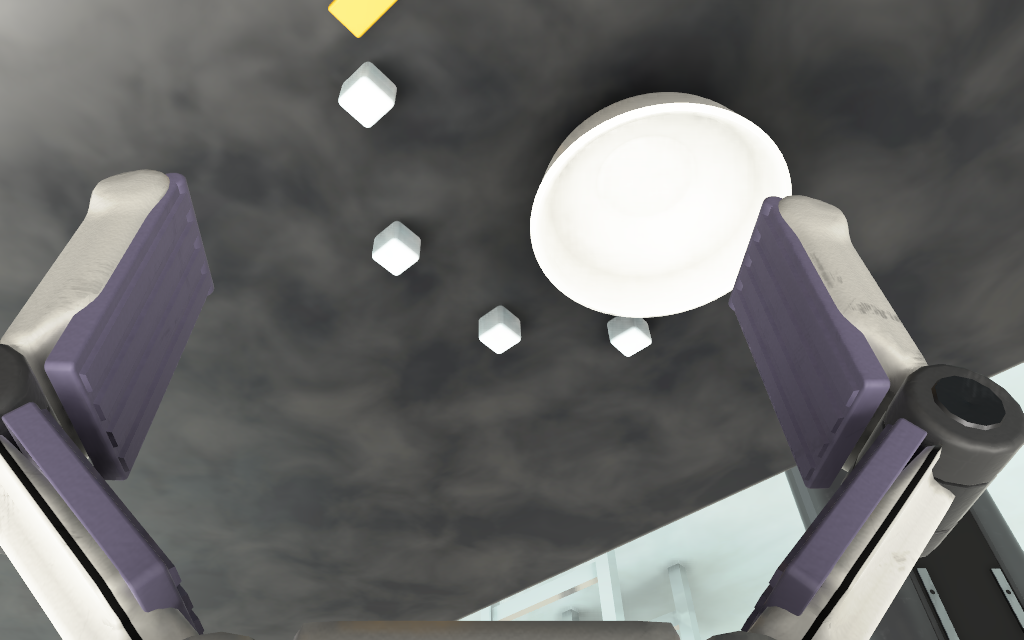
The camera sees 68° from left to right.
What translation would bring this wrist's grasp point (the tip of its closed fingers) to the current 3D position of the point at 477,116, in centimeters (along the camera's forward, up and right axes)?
(13.0, 5.7, -0.6)

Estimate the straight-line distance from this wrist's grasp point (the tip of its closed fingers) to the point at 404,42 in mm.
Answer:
138

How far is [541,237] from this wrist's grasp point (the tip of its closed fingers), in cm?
12.6

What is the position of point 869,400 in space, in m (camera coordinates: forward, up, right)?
(0.101, -0.011, 0.047)

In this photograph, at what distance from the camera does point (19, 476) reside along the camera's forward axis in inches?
3.15

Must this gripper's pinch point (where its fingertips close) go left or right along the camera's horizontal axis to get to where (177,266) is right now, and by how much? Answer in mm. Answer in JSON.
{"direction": "left", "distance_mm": 47}

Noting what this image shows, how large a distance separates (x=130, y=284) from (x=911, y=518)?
10.6 centimetres

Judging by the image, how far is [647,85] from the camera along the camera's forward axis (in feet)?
0.85

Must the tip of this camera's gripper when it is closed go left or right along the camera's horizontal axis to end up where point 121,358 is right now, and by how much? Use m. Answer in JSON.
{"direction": "left", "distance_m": 0.047}

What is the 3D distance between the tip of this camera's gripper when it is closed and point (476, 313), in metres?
0.19

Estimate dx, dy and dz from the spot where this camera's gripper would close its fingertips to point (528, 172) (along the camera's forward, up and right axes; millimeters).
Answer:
(146, 40, 12)

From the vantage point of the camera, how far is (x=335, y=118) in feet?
0.87

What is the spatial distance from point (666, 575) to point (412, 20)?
213.3 cm

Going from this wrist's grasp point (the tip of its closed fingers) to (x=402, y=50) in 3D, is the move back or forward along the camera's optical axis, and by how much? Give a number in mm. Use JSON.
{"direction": "forward", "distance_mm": 113}

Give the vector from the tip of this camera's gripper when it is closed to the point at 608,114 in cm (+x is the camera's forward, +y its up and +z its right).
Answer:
(10.1, 5.0, 3.6)

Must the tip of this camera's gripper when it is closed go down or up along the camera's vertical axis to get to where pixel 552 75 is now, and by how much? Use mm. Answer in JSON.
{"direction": "up", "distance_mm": 68}

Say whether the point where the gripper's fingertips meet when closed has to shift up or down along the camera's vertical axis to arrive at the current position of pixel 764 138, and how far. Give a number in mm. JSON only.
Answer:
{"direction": "up", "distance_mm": 42}

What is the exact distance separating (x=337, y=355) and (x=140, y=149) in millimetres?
119

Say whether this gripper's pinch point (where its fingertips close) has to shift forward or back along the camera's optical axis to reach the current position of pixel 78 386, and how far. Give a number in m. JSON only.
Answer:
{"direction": "back", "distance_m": 0.042}

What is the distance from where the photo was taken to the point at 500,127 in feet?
0.88
